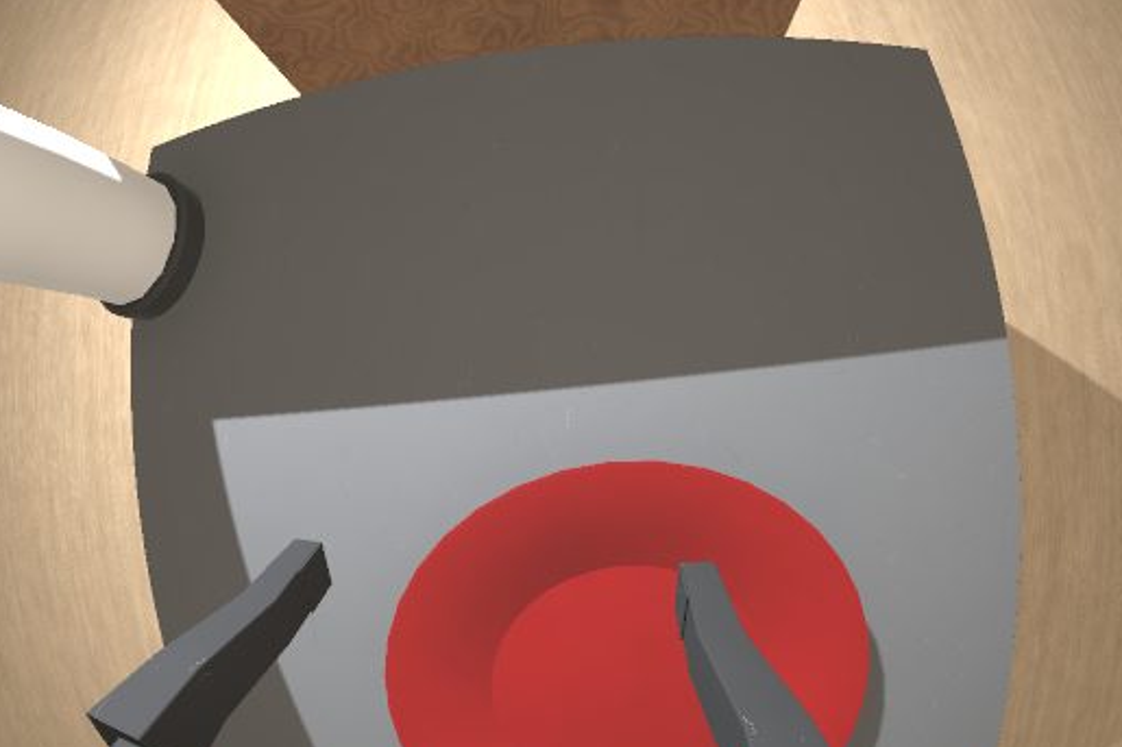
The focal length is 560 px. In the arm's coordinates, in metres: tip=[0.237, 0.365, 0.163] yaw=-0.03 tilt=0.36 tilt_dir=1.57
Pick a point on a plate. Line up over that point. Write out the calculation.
Plate: pixel (593, 656)
Going straight down, the gripper lands at: (531, 523)
Gap right in the image ≈ 0.028 m
Gap up in the image ≈ -0.067 m
Image right, in the arm's axes = (cos(yaw), sin(yaw)) = (cos(-0.03), sin(-0.03)) = (1.000, -0.030)
Image up, in the arm's axes = (-sin(yaw), cos(yaw)) = (0.030, 1.000)
Move = gap right × image right + gap up × image up = 0.028 × (1.000, -0.030) + (-0.067) × (0.030, 1.000) = (0.026, -0.068) m
Target = tip + move = (0.237, 0.365) + (0.026, -0.068) = (0.263, 0.297) m
Length of the move = √(0.026² + (-0.068)²) = 0.073 m
Lined up before the move (within 0.02 m)? 0.073 ≥ 0.02, so no
